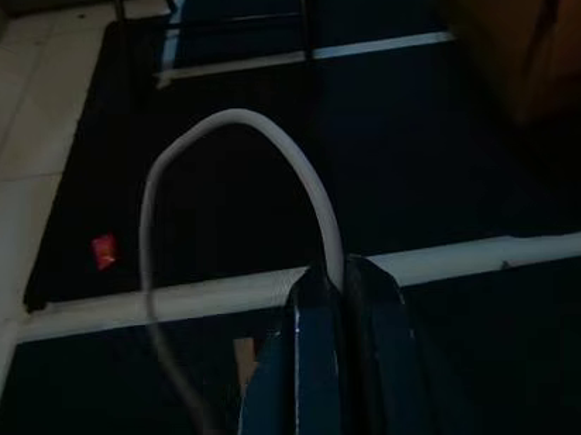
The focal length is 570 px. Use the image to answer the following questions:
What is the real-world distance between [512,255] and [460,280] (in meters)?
0.095

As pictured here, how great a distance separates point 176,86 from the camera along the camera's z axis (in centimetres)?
134.0

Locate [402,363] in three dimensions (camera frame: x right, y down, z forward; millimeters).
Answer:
(15, 19, 76)

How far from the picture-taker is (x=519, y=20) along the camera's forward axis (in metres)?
0.918

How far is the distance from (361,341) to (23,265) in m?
1.108

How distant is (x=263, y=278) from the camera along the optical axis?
943 millimetres

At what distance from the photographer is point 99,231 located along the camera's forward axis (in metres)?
1.080

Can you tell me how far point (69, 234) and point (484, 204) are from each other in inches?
29.81

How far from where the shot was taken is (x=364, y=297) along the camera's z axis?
87 mm

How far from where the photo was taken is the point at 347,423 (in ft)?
0.238

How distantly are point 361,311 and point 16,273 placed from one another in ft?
3.613

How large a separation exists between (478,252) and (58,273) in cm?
72.6

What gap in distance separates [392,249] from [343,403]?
0.880 metres

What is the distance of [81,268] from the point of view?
1.031 meters

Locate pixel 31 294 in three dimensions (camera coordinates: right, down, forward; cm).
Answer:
(-45.4, 13.5, 100.9)

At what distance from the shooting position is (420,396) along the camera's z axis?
0.073 metres

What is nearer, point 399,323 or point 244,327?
point 399,323

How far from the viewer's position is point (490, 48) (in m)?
1.065

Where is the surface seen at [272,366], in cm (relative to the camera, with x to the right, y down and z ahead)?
(-0.2, 2.0, 7.9)
